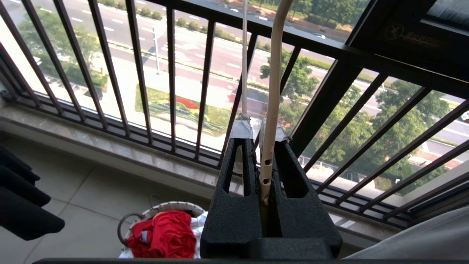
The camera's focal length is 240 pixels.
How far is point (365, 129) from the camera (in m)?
0.842
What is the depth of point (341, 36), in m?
0.614
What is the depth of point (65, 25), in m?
0.817
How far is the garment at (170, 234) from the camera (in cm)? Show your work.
Physical size ≈ 23.3 cm
Edge pixels: (132, 234), (193, 234)
Size in the image = 193 - 132 = 61 px
Depth = focal length * physical size / size in the image = 240 * 23.3 / 61 = 91.7 cm
